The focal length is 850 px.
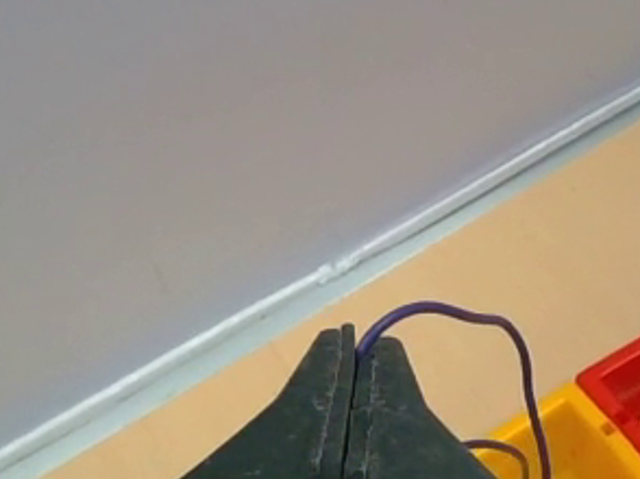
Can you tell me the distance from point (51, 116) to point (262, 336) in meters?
0.224

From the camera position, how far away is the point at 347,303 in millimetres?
615

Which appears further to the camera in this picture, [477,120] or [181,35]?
[477,120]

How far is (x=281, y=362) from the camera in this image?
0.592m

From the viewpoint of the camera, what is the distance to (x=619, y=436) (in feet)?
1.369

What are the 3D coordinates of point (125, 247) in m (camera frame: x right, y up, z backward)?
(-0.120, -0.005, -0.544)

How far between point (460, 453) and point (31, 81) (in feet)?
1.332

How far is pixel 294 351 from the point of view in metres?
0.596

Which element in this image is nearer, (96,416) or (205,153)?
(205,153)

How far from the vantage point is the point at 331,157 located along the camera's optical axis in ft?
1.910

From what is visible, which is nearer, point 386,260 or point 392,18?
point 392,18

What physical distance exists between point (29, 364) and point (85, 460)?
74 millimetres

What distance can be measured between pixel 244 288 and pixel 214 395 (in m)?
0.080

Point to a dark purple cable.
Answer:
(521,347)

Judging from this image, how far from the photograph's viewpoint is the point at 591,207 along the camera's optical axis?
2.041 feet

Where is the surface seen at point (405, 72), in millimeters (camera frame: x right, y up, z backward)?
(58, 111, -567)

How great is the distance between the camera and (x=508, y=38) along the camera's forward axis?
0.595m

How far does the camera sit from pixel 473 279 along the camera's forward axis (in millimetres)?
603
